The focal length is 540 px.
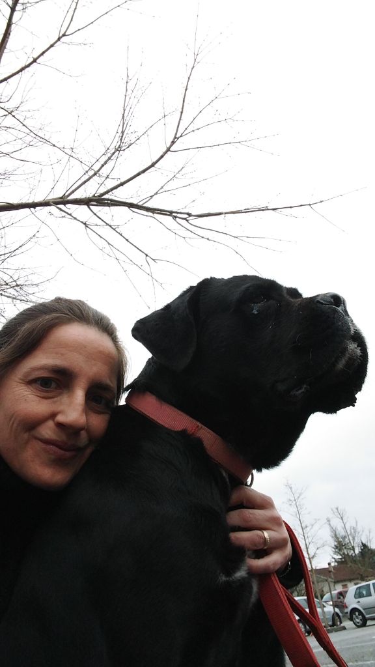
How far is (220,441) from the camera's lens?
2.44 meters

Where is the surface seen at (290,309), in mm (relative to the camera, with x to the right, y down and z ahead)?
(528, -122, 2768)

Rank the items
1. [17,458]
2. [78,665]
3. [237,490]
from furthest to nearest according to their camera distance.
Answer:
[237,490] → [17,458] → [78,665]

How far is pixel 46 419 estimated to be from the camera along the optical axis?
6.91 feet

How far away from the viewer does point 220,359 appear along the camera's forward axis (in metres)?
2.73

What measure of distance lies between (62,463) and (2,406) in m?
0.33

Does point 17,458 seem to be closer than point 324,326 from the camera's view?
Yes

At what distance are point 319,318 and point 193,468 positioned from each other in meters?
0.95

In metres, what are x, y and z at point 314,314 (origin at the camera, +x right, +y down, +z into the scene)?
(0.61, -0.09, 2.61)

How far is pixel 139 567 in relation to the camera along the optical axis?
1.89 m

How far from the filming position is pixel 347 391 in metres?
2.73

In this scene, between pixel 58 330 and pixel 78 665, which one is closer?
pixel 78 665

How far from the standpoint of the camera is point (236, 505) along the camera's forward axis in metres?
2.52

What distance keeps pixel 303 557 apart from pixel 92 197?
2.94 meters

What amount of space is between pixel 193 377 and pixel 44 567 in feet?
3.60

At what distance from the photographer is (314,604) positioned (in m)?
2.55

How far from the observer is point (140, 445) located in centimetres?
229

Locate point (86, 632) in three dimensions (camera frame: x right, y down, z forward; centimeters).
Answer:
(-34, 101, 182)

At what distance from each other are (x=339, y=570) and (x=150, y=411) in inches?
3076

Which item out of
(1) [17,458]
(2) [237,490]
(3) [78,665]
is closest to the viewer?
(3) [78,665]

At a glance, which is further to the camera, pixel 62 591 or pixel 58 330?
pixel 58 330

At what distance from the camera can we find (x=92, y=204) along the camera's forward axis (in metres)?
4.27

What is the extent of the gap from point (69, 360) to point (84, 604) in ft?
2.97
